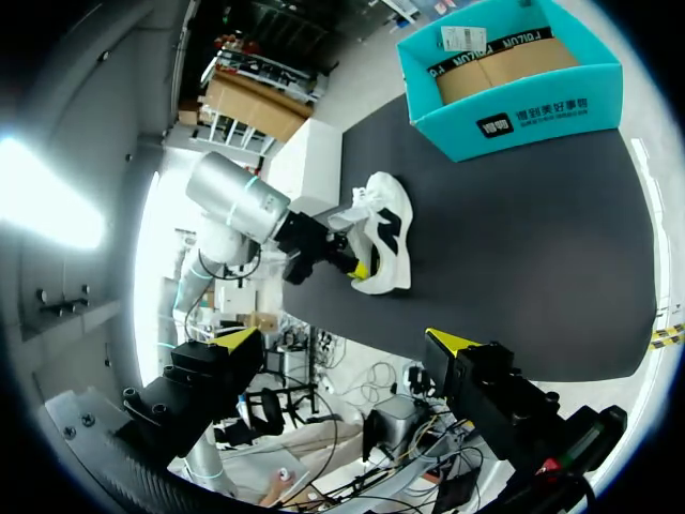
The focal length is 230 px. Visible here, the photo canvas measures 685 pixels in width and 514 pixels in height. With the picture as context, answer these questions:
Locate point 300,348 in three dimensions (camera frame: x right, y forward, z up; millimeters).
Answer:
(-432, 2050, -937)

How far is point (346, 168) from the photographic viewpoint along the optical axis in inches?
28.51

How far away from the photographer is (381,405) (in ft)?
3.33

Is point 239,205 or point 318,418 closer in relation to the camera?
point 239,205

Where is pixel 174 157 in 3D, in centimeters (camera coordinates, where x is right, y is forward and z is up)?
(-396.4, 386.5, 221.5)

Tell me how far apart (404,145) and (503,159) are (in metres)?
0.27

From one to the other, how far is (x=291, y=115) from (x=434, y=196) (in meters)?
3.47

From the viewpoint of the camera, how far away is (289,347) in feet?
6.77

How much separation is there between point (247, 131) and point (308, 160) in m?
4.86

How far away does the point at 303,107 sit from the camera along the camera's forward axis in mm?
3023

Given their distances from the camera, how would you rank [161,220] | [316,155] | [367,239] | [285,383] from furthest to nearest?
1. [161,220]
2. [285,383]
3. [316,155]
4. [367,239]

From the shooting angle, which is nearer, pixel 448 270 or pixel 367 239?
pixel 448 270

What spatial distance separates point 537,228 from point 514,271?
0.273 feet

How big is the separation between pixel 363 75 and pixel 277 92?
1.43 meters

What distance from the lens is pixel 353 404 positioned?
1567 mm

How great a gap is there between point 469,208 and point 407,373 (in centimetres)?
104.2

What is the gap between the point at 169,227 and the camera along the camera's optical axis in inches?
150.20

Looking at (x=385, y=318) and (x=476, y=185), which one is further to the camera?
(x=385, y=318)

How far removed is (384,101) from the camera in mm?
1804

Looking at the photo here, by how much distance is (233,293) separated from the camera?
3610 millimetres

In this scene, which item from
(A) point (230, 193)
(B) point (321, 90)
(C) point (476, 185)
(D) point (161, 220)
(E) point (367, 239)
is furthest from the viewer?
(D) point (161, 220)

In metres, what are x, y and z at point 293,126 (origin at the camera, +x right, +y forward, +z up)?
(-0.839, 3.288, 2.083)

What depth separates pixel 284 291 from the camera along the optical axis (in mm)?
992
